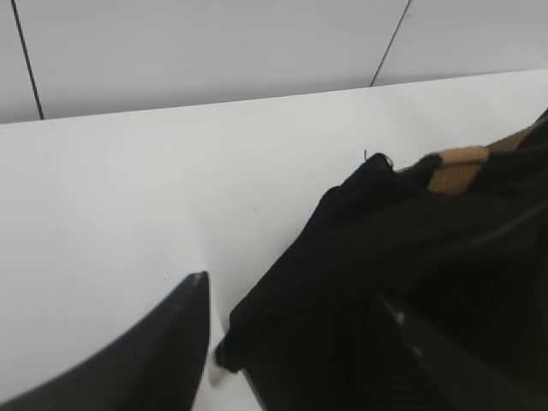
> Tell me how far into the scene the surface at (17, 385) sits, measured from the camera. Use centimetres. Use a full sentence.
The distance from the camera to the surface at (17, 385) is 24.3 cm.
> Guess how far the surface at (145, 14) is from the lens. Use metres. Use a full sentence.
The surface at (145, 14) sits 0.354 m from the camera.
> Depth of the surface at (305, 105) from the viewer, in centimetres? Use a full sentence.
From the viewpoint of this photo, the surface at (305, 105) is 48.8 cm away.
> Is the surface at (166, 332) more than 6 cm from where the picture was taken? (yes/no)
Yes.
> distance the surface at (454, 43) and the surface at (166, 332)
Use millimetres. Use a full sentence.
The distance from the surface at (454, 43) to the surface at (166, 332) is 568 mm.
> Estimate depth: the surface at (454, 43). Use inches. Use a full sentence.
The camera is separated from the surface at (454, 43) by 21.4 in.
